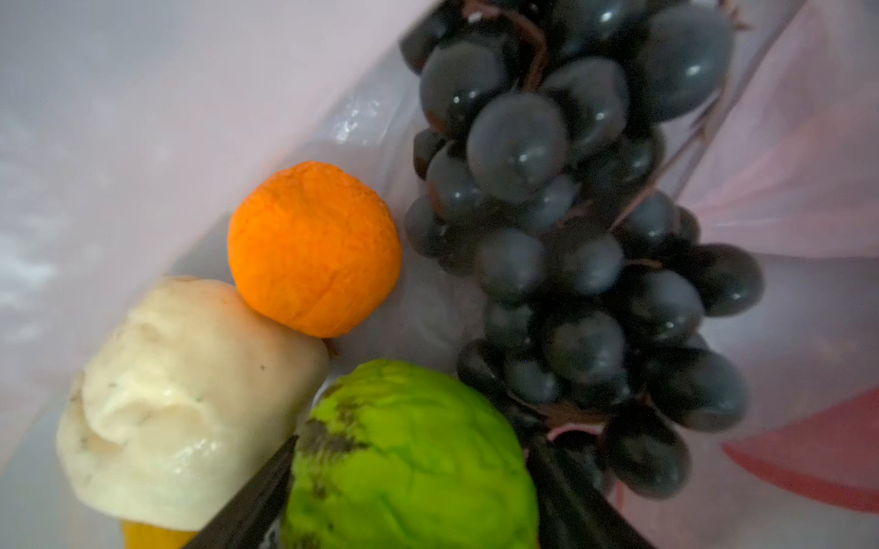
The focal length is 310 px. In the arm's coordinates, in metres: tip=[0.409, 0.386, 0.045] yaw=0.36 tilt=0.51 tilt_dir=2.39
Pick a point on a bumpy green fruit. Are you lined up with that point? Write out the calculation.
Bumpy green fruit: at (404, 428)
Spot straight below the gripper: (435, 406)
Error right in the image ≈ 0.004 m
Error up in the image ≈ 0.019 m (measured in the arm's xy plane; from this camera angle, the point appears below the landing spot)
Image right, in the arm's axes = (cos(yaw), sin(yaw)) = (cos(0.36), sin(0.36)) = (0.936, 0.352)
Image up, in the arm's axes = (-sin(yaw), cos(yaw)) = (-0.352, 0.936)
Move = error right × image right + error up × image up = 0.004 × (0.936, 0.352) + 0.019 × (-0.352, 0.936) = (-0.003, 0.019) m
Goal = tip + move = (0.409, 0.386) + (-0.003, 0.019) = (0.406, 0.405) m
Length of the move = √((-0.003)² + 0.019²) = 0.019 m
Lined up (within 0.02 m)? 0.019 < 0.02, so yes
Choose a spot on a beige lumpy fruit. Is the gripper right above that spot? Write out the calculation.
Beige lumpy fruit: at (190, 404)
Spot straight below the gripper: (435, 406)
Error right in the image ≈ -0.055 m
Error up in the image ≈ 0.019 m
Image right, in the arm's axes = (cos(yaw), sin(yaw)) = (cos(0.36), sin(0.36)) = (0.936, 0.352)
Image up, in the arm's axes = (-sin(yaw), cos(yaw)) = (-0.352, 0.936)
Move = error right × image right + error up × image up = -0.055 × (0.936, 0.352) + 0.019 × (-0.352, 0.936) = (-0.058, -0.002) m
Goal = tip + move = (0.409, 0.386) + (-0.058, -0.002) = (0.351, 0.384) m
Length of the move = √((-0.058)² + (-0.002)²) = 0.058 m
Lined up (within 0.02 m)? 0.058 ≥ 0.02, so no
